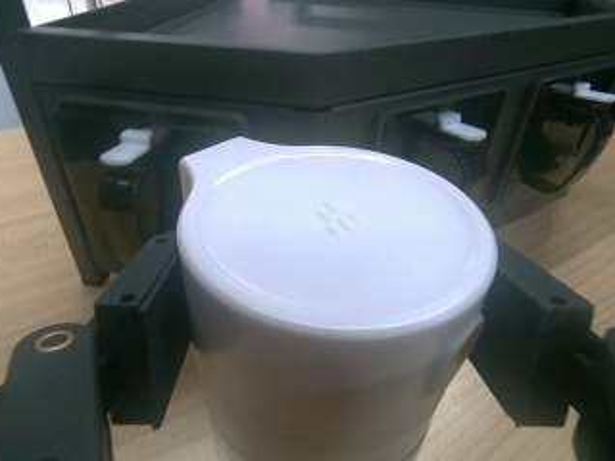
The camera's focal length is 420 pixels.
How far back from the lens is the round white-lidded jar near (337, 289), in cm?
6.8 centimeters
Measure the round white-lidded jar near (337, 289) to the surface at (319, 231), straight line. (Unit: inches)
0.6 inches
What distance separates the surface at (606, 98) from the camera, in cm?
21.2 centimeters
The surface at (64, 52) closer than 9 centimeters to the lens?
no
